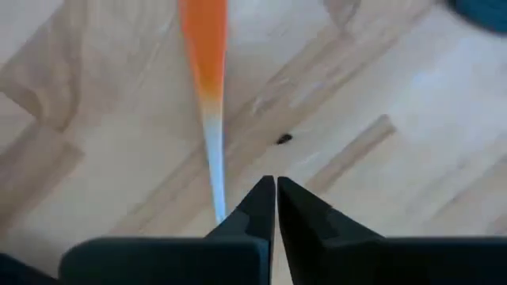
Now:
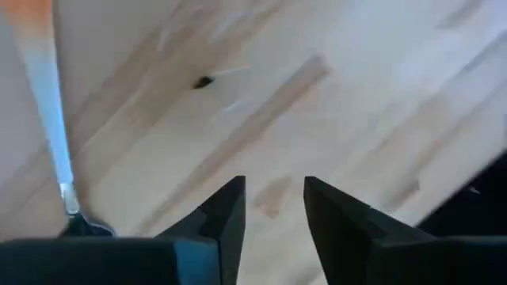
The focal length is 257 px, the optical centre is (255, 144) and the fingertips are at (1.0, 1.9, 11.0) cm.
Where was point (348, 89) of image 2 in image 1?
[416, 147]
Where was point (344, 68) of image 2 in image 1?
[411, 128]
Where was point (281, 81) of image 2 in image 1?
[351, 139]
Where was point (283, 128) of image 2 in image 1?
[352, 181]
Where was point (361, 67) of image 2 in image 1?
[428, 127]
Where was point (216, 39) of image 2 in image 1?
[297, 104]
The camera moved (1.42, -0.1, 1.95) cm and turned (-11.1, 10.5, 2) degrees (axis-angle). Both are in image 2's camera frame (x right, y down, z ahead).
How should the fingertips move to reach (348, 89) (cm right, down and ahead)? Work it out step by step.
Match in image 1: (416, 147)
Lens distortion: small
Without the rotation = (416, 147) rotated by (11.1, -10.5, -2) degrees = (358, 94)
Disparity in x = 358 - 348 = 10 px
Pixels from centre = 358 - 255 = 103 px
Depth = (focal length * move right - pixels from centre * move ahead) / disparity = (257 * 1.42 - 103 * 1.95) / 10 = (364.94 - 200.85) / 10 = 164.09 / 10 = 16.4 cm
Right of the camera = (x - centre x) * depth / focal length = (348 - 255) * 16.4 / 257 = 5.9 cm
Down from the camera = (y - centre y) * depth / focal length = (89 - 144) * 16.4 / 257 = -3.5 cm
Offset = (right, down, depth) - fingertips = (5.9, -3.5, 16.4) - (1.0, 1.9, 11.0) = (4.9, -5.4, 5.4) cm
Would closing now pinch that exact spot? no
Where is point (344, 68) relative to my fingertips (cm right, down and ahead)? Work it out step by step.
Match in image 1: (411, 128)
Lens distortion: small, but the shift is too small to rely on once the turn is undone
Estimated depth: about 15.3 cm
Right of the camera = (x - centre x) * depth / focal length = (344 - 255) * 15.3 / 257 = 5.3 cm
Down from the camera = (y - centre y) * depth / focal length = (68 - 144) * 15.3 / 257 = -4.5 cm
Offset = (right, down, depth) - fingertips = (5.3, -4.5, 15.3) - (1.0, 1.9, 11.0) = (4.3, -6.4, 4.3) cm
Would closing now pinch that exact spot? no
